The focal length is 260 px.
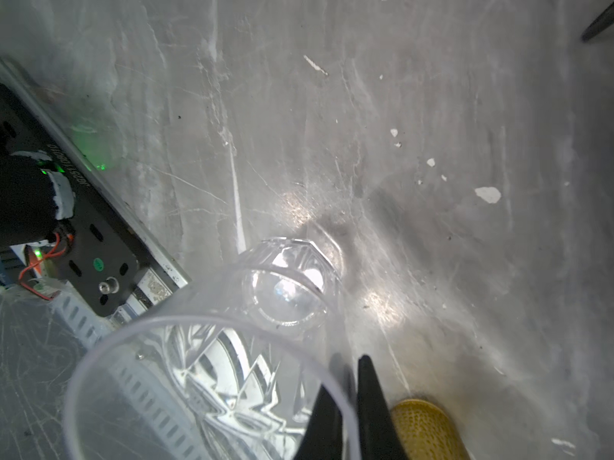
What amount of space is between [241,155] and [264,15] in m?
0.083

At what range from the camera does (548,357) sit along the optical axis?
0.131 metres

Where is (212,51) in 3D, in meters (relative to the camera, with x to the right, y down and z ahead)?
(-0.061, -0.112, 0.181)

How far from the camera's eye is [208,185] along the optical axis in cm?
19.9

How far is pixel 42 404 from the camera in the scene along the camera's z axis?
11.82 inches

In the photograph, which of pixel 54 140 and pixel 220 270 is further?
pixel 54 140

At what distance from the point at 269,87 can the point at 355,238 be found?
107 millimetres

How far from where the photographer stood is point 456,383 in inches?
6.07

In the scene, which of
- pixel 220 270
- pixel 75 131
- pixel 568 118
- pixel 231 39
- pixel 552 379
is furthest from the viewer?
pixel 75 131

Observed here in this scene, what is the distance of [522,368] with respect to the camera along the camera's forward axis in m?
0.138

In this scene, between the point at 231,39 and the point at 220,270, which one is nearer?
the point at 231,39

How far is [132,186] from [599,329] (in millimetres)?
325

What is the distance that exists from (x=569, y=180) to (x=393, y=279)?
0.107 m

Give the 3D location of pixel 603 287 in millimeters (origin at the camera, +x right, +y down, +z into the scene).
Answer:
(159, 30, 116)

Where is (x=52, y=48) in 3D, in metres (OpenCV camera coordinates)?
(-0.196, -0.133, 0.233)

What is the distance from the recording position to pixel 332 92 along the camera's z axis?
15.5 cm

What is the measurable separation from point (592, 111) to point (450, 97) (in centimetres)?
6.9

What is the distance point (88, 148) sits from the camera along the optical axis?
0.778 ft

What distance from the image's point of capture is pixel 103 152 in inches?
9.14

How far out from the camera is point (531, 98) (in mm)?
116

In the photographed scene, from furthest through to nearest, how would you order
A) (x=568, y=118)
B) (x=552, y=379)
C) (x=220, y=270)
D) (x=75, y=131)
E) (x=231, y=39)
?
1. (x=75, y=131)
2. (x=220, y=270)
3. (x=231, y=39)
4. (x=552, y=379)
5. (x=568, y=118)

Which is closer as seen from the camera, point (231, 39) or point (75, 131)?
point (231, 39)

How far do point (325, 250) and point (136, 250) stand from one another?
0.495ft
